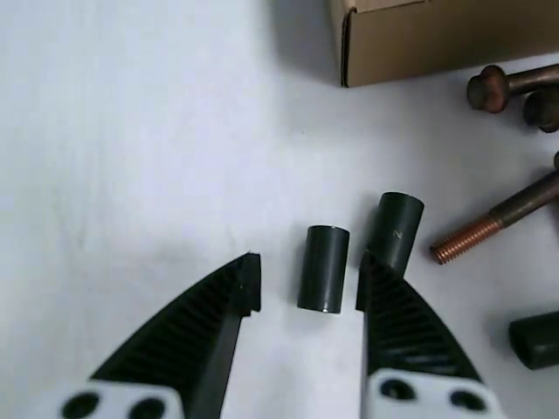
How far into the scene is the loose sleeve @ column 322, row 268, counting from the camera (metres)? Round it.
Approximately 0.15 m.

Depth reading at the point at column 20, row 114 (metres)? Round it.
0.20 m.

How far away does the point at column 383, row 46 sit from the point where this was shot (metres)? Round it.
I'd say 0.15 m.

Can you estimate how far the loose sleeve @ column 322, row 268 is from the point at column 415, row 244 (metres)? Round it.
Somewhere around 0.04 m.

